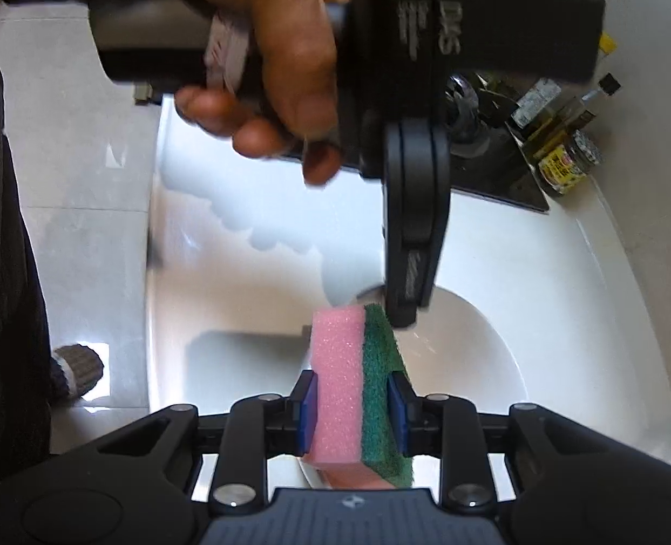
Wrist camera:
Question: Judging from the image, how far is the bowl at <478, 355> from pixel <46, 154>? Roughly is fine.
Answer: 145 centimetres.

Question: Estimate how far the striped slipper at <75, 371> lies from pixel <656, 313> in the physical scene. Roughly is fine.
Answer: 113 centimetres.

